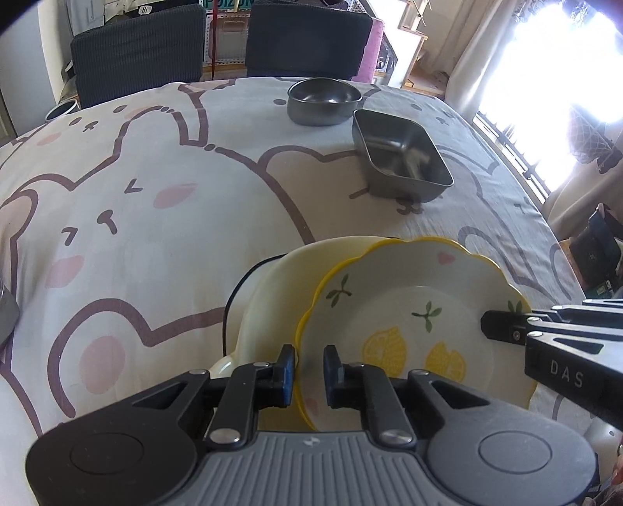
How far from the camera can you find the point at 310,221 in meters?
0.277

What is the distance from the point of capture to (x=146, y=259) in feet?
0.744

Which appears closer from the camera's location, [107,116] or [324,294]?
[324,294]

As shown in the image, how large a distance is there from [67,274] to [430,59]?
10.621 ft

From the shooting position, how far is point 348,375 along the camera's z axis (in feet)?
0.359

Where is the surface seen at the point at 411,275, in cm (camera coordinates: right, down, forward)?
(6.4, -0.6, 17.6)

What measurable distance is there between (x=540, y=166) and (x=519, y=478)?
2782 millimetres

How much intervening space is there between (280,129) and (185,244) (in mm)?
209

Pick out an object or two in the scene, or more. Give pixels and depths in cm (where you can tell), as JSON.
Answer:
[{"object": "cartoon-bear cloth", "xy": [156, 195], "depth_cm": 26.0}, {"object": "rectangular steel dish", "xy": [401, 156], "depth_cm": 36.0}, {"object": "round steel bowl", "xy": [323, 101]}, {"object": "loop handle", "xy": [224, 367]}]

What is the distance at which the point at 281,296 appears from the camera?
6.33 inches

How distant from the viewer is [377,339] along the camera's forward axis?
17.3 cm

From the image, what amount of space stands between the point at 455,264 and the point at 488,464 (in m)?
0.143

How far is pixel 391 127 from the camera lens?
0.341 m

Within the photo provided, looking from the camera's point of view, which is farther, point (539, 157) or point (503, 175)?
point (539, 157)

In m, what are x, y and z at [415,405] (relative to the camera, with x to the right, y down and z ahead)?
(0.032, 0.037, 0.079)

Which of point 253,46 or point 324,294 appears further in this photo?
point 253,46

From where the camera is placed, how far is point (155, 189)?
263mm

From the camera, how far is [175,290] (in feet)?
0.721
